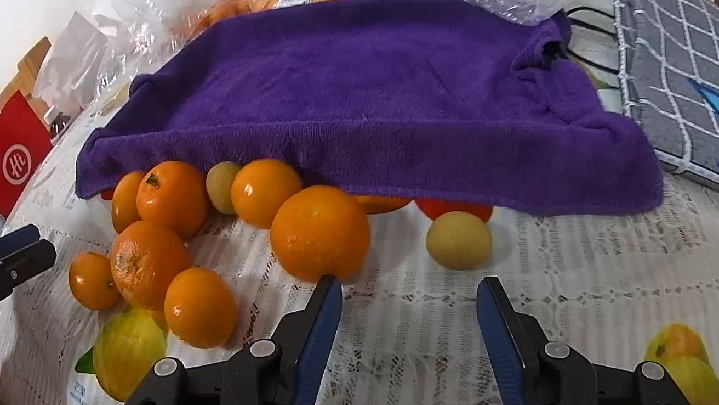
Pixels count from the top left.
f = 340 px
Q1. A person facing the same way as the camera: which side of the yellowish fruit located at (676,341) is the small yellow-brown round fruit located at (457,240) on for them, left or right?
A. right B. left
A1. B

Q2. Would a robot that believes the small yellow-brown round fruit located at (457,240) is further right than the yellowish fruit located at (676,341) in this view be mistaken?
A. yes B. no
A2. A

